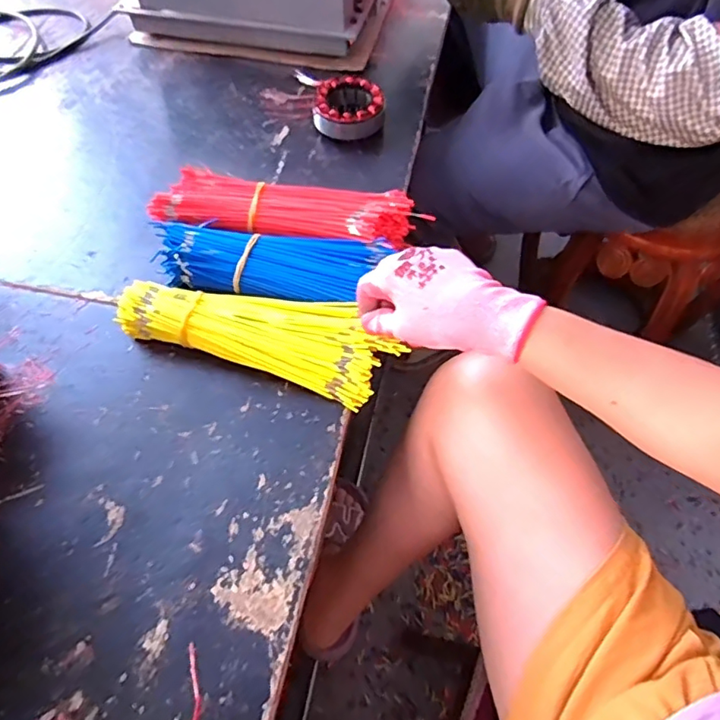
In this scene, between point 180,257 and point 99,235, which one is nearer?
point 180,257

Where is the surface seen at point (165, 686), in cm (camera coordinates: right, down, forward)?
(-13.3, 22.5, 37.7)

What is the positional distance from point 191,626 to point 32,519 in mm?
161

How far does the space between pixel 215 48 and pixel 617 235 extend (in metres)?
0.654

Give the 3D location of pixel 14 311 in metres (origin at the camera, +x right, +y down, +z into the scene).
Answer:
(-0.339, -0.047, 0.538)

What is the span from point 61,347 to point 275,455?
23.5 cm

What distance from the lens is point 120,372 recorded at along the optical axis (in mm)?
506

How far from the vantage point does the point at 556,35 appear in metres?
0.621

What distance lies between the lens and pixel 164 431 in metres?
0.477

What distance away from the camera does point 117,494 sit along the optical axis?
1.478 feet

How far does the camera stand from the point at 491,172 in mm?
704

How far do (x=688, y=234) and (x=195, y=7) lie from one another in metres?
0.781

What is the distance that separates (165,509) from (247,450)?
0.259ft

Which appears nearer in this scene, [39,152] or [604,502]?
[604,502]

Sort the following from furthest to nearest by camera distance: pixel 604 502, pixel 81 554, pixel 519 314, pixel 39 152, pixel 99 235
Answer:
1. pixel 39 152
2. pixel 99 235
3. pixel 604 502
4. pixel 81 554
5. pixel 519 314

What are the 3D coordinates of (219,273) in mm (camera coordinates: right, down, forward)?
(-134, -83, 521)

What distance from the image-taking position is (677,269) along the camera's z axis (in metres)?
0.852

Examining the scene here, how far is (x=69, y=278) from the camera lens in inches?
22.20

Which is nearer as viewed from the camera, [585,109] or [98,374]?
[98,374]

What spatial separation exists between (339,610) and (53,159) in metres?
0.656

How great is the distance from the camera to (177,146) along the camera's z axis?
0.660 meters

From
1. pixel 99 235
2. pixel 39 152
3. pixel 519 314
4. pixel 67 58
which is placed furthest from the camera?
pixel 67 58

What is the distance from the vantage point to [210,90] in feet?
2.406
